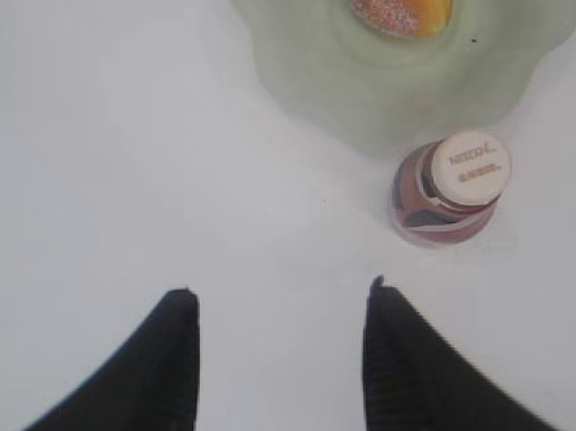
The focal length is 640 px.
At what distance from the camera does pixel (114, 1) appear? Use centimetres. Round it.
47 cm
Based on this photo, what's the distance between pixel (7, 135) and pixel (72, 95)? Use centimetres. Round it.
6 cm
What is the distance between the camera and pixel (7, 135)? Use centimetres. Round it.
47 cm
How far from pixel (124, 71) is pixel (333, 199)? Use centimetres. Round it.
18 cm
